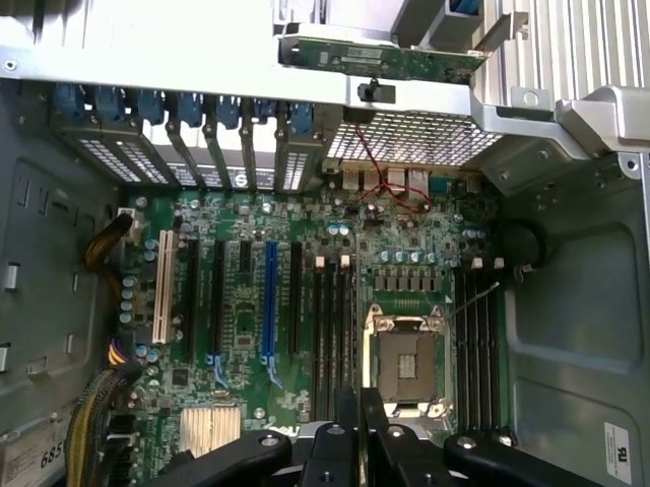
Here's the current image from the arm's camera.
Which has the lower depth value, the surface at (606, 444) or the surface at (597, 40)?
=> The surface at (606, 444)
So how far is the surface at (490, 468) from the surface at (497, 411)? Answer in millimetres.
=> 294 mm
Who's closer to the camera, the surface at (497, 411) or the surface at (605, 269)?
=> The surface at (605, 269)
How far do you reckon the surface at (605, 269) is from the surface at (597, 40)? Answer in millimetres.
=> 334 mm
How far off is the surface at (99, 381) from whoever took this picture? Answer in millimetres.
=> 229 mm
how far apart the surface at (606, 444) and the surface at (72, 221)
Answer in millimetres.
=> 362 mm
